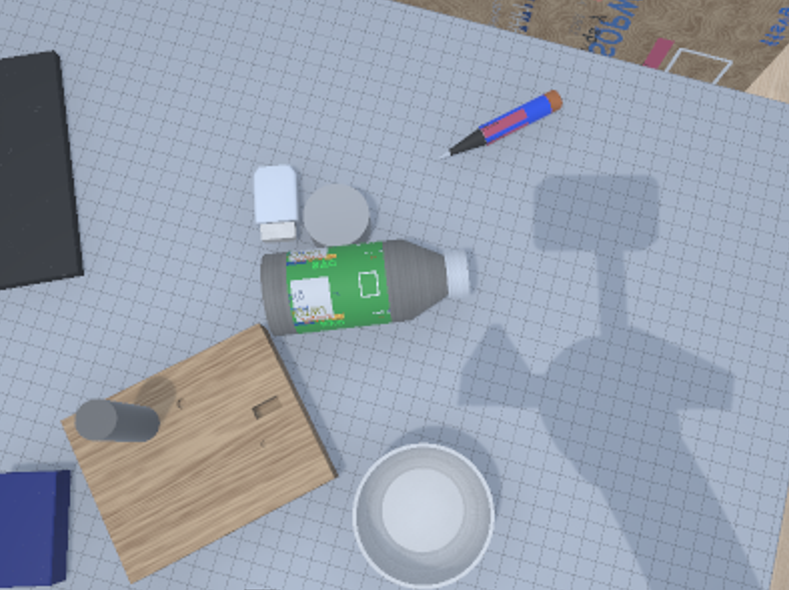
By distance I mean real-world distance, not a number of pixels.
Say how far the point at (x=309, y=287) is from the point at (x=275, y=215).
0.07 meters
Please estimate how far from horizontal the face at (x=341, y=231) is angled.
0 deg
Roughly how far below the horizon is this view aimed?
77 deg
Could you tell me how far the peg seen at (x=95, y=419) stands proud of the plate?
0.06 meters
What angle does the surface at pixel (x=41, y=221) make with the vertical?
90 deg
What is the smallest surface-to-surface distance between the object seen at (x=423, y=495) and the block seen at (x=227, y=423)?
0.02 meters
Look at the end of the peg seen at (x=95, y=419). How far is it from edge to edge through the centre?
0.02 meters
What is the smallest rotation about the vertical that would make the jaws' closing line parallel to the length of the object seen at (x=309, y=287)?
8 deg
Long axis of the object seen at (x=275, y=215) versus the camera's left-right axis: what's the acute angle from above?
85 deg
